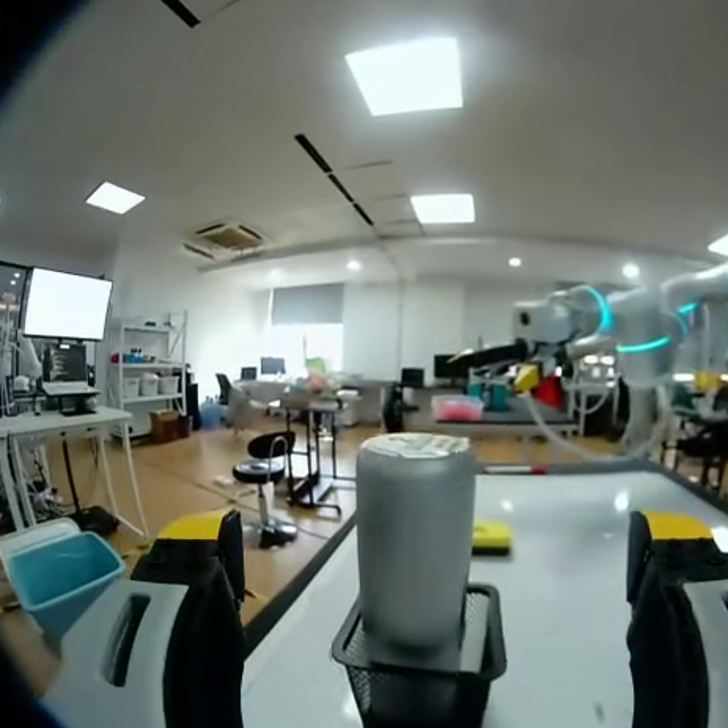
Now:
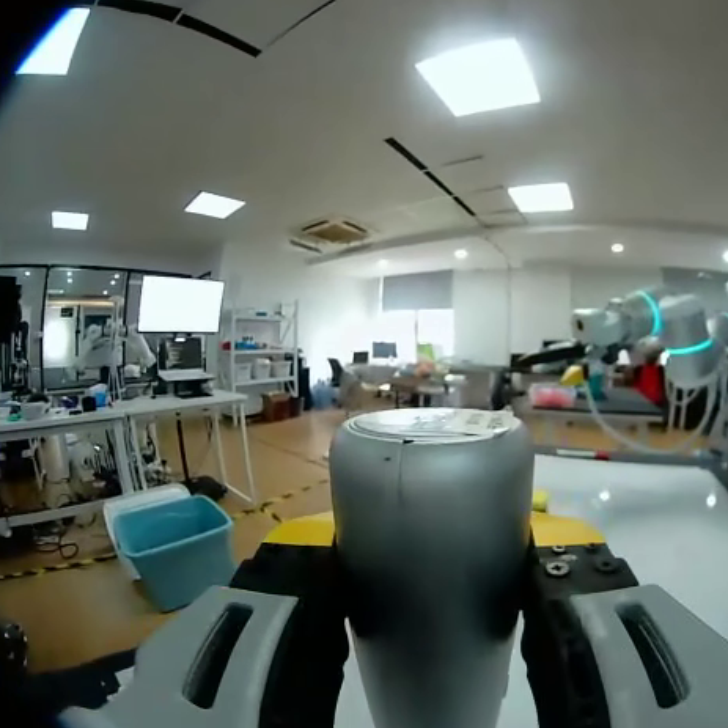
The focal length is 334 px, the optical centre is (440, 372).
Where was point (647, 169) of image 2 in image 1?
[557, 183]
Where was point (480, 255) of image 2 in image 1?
[373, 267]
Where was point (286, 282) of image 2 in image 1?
[177, 290]
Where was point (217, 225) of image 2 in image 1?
[115, 222]
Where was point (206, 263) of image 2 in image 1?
[100, 265]
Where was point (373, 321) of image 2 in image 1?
[261, 335]
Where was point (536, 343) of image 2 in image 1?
[427, 357]
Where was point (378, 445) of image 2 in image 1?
moved
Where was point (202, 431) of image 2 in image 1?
[88, 455]
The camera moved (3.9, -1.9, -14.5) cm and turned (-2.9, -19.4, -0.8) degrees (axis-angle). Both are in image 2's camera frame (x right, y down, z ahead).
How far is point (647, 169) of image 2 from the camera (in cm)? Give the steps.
Match in image 1: (557, 183)
Lens distortion: too large to triangulate
Estimated depth ≈ 209.1 cm
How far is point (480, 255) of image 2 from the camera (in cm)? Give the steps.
Match in image 1: (373, 267)
Lens distortion: small
Without the rotation = (373, 267) rotated by (2.9, 19.4, 0.8) degrees = (489, 249)
Parallax in x = 489 − 480 = 9 px, too small to triangulate
Estimated depth ≈ 470.4 cm
